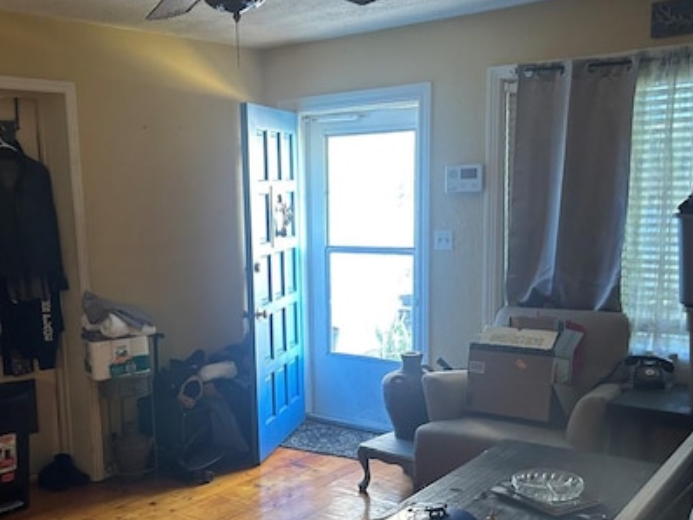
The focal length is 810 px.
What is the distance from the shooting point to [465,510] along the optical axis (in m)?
2.51

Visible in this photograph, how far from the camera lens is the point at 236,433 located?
14.2 feet

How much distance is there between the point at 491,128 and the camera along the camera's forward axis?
422 centimetres

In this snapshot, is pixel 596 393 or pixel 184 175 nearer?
pixel 596 393

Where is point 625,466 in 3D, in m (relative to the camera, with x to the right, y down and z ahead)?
(0.96, 0.72, 2.88)

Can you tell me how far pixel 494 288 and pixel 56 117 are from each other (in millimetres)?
2367

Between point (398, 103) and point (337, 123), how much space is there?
496mm

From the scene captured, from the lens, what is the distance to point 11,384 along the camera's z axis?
3806mm

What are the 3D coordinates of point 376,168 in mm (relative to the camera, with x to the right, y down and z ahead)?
(168, -534, 4870)

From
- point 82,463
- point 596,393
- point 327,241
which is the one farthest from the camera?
point 327,241

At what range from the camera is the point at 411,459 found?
12.6 ft

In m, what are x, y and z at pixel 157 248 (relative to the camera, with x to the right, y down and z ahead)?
(-1.04, -0.06, 4.42)

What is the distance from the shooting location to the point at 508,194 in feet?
13.7

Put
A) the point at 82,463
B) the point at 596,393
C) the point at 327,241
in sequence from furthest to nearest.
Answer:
the point at 327,241, the point at 82,463, the point at 596,393

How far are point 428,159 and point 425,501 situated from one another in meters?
2.29

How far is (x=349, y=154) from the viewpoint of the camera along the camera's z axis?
4.98m

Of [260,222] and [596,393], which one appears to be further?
[260,222]

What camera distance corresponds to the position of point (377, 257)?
16.2 feet

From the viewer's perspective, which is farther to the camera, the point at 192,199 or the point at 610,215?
the point at 192,199

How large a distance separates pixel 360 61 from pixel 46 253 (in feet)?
6.61

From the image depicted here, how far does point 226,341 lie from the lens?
485 cm

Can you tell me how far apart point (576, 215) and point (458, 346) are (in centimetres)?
96

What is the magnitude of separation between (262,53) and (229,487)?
103 inches
